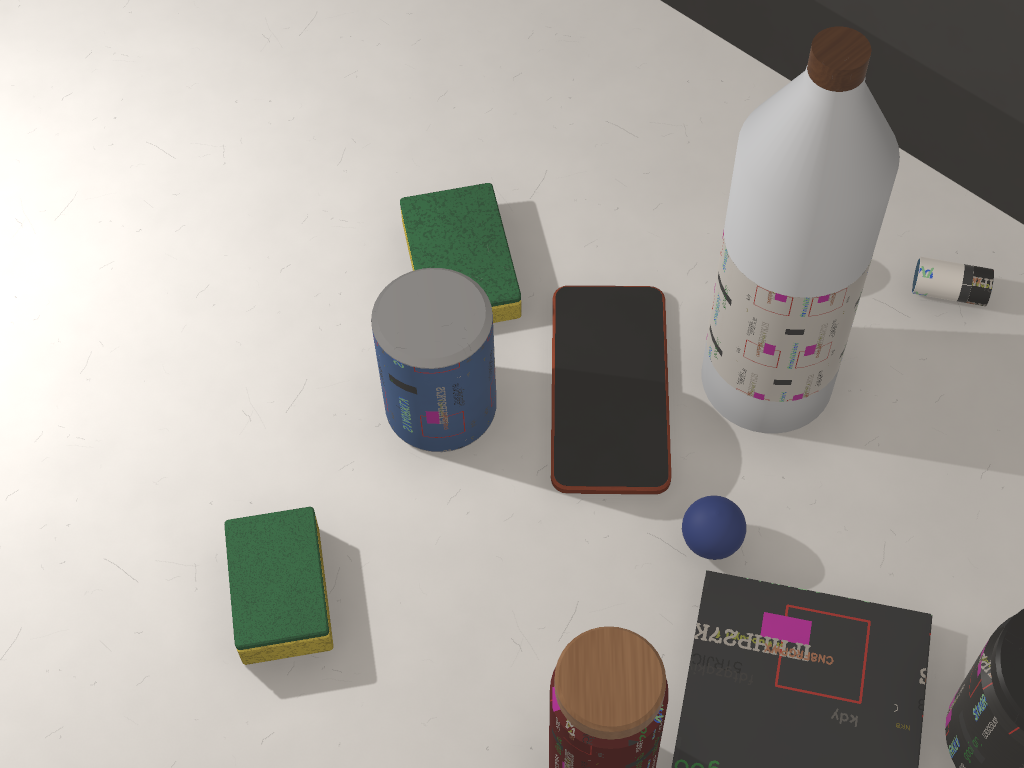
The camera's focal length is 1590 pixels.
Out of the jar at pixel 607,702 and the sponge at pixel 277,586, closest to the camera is the jar.
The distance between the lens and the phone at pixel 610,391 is one hundred five centimetres.
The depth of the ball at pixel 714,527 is ninety-six centimetres.
